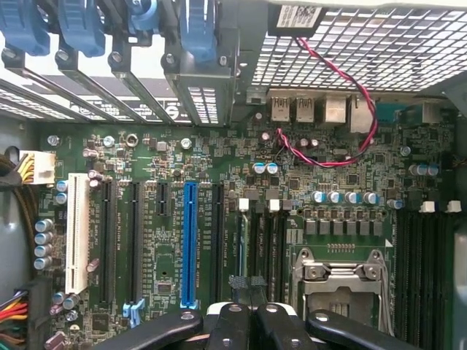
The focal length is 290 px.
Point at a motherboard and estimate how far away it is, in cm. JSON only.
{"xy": [184, 209], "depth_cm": 21.5}
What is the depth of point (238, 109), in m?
0.22
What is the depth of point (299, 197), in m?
0.22
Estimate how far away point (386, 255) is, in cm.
22.6
